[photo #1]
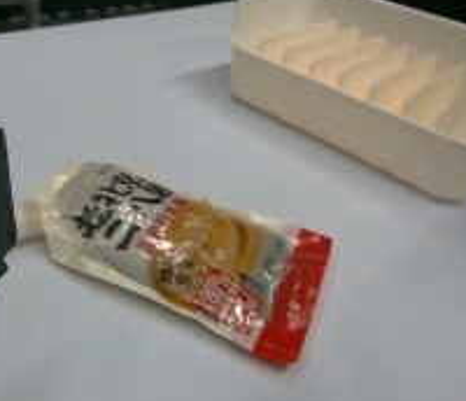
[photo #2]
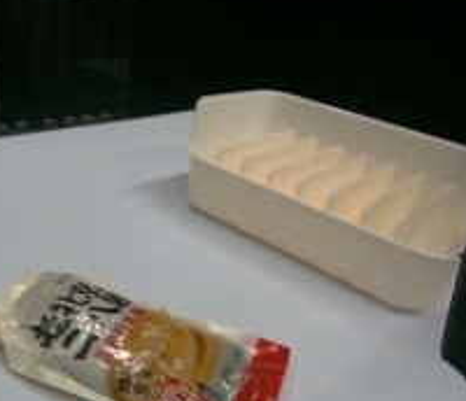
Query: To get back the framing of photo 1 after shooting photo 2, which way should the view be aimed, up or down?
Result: Down
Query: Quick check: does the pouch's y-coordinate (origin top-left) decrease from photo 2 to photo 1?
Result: Yes
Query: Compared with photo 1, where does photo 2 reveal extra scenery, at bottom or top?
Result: Top
